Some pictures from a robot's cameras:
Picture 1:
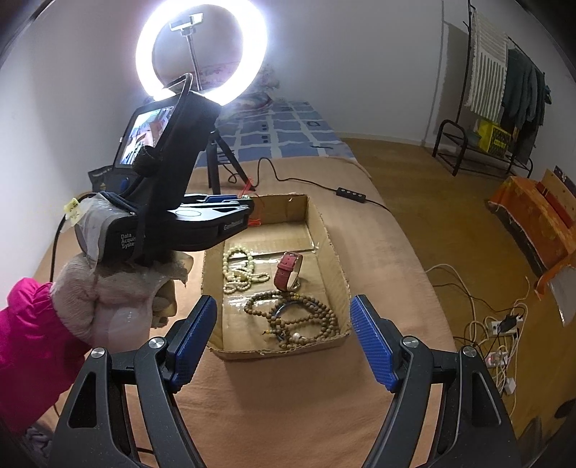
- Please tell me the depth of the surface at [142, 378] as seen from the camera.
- 5.0 cm.
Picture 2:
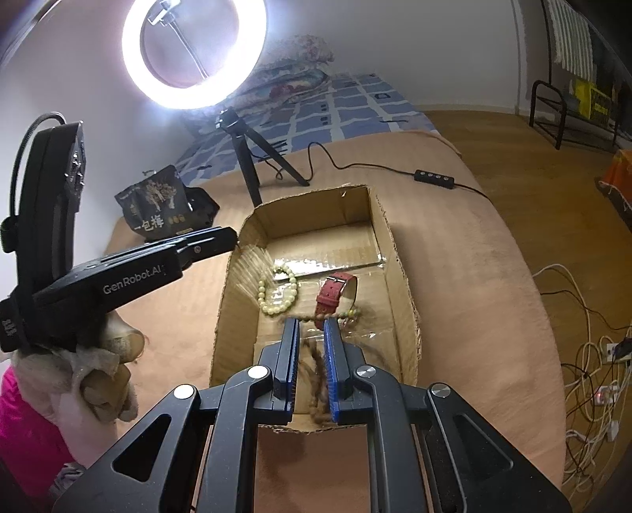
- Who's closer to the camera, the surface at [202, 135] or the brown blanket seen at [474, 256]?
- The brown blanket seen at [474, 256].
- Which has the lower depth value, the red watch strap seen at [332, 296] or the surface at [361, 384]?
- The surface at [361, 384].
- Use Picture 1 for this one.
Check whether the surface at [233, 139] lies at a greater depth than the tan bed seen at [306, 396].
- Yes.
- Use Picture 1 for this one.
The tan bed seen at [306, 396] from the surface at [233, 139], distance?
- 87.5 cm.
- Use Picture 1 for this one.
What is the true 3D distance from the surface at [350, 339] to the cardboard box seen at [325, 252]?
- 13.2 cm.
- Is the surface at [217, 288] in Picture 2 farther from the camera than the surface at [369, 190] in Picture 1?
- No.
